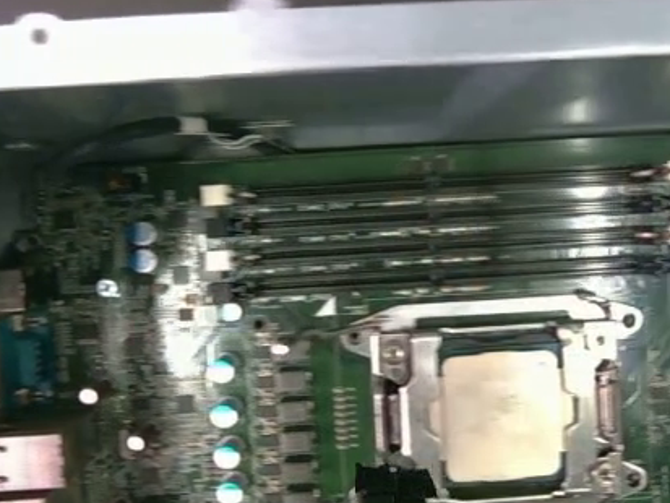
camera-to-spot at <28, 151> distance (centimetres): 17.3
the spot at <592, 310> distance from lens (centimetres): 21.9
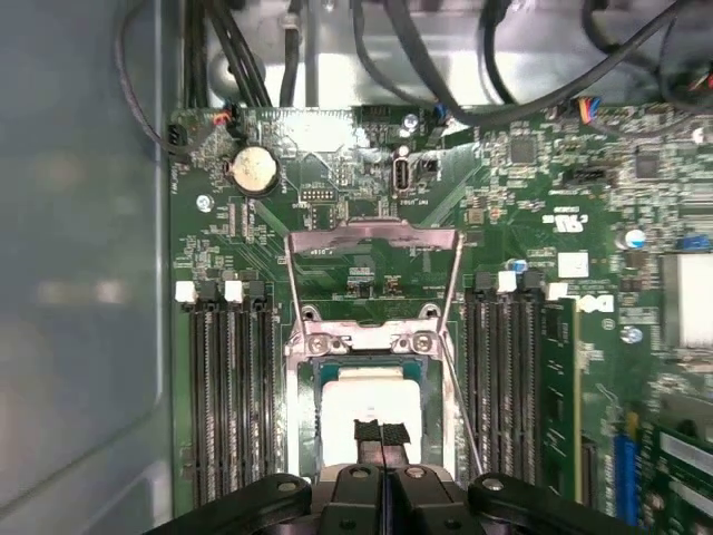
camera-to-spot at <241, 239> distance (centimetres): 20.5
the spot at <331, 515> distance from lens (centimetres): 9.2
